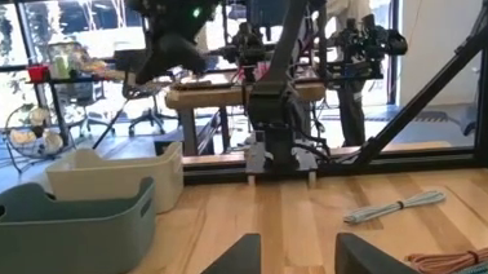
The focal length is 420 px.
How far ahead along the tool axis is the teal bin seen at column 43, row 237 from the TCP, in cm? roughly 30.5 centimetres
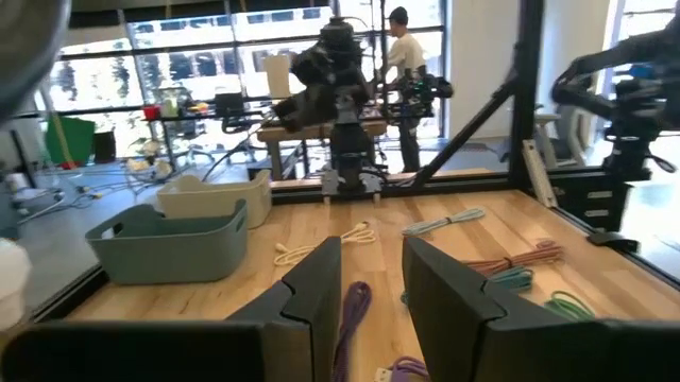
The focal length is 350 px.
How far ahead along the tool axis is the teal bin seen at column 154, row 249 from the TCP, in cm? roughly 30.0 centimetres
